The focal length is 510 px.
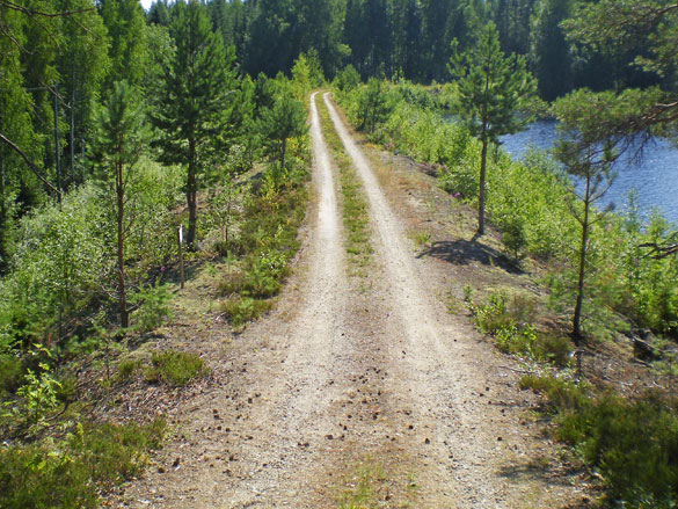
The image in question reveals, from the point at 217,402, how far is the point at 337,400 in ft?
6.52

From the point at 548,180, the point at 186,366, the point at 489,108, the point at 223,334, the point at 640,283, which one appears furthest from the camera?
the point at 548,180

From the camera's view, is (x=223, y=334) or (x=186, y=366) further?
(x=223, y=334)

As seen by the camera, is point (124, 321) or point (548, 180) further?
point (548, 180)

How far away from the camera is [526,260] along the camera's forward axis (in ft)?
62.8

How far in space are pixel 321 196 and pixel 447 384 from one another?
1655 centimetres

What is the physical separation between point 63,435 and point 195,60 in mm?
13399

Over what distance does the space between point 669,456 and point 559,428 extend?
150cm

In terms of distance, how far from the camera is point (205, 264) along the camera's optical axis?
55.3 feet

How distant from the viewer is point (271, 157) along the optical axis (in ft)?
106

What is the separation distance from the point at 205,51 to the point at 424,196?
473 inches

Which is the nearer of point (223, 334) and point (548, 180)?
point (223, 334)

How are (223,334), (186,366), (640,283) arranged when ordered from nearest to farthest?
(186,366)
(223,334)
(640,283)

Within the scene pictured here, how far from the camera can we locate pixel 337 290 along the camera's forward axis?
14.0 meters

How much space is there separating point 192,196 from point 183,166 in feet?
3.77

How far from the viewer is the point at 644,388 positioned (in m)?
9.52

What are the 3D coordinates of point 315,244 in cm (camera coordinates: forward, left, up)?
(1807, 84, 38)

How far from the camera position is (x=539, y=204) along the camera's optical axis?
24.8 m

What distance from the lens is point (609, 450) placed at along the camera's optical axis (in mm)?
6279

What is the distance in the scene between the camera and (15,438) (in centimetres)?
748

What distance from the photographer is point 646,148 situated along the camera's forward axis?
9.90 m

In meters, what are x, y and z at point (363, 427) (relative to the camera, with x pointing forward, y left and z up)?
(7.66, -0.35, -2.57)

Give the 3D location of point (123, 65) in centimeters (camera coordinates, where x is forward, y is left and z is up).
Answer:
(3608, 1560, 1365)
